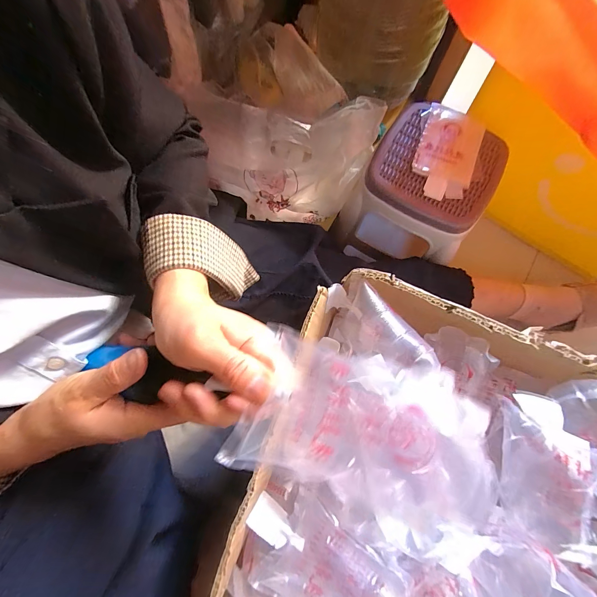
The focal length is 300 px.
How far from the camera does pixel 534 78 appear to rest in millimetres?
387

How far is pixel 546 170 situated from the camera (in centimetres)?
56.3

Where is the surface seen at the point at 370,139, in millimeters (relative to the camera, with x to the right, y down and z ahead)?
(111, -247, 460)

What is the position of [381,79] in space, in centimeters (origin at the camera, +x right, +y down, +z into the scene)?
(16.5, -43.7, 59.2)

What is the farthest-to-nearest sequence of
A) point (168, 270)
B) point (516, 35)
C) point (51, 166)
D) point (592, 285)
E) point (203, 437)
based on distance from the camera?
point (592, 285) > point (203, 437) > point (516, 35) > point (168, 270) > point (51, 166)

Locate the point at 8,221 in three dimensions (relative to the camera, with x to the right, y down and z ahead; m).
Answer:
(-0.155, -0.041, 0.158)

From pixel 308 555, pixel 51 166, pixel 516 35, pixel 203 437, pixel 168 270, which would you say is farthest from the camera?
pixel 203 437

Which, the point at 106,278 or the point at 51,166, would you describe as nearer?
the point at 51,166

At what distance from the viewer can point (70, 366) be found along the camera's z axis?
241 millimetres

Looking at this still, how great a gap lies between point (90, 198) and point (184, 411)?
146 mm

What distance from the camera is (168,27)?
0.468 metres

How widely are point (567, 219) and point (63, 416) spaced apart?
0.857 meters

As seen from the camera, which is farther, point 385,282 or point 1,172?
point 385,282

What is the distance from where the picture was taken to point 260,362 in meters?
0.191

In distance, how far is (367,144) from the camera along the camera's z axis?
18.42 inches

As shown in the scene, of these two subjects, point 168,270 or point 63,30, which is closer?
point 63,30

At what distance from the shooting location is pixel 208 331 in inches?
7.36

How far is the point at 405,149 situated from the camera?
1.745 ft

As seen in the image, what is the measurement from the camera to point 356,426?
177mm

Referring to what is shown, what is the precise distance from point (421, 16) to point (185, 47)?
0.395 meters

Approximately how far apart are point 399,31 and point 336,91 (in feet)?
0.508

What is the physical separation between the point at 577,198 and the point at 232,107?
65.7 cm

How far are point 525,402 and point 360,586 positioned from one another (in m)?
0.214
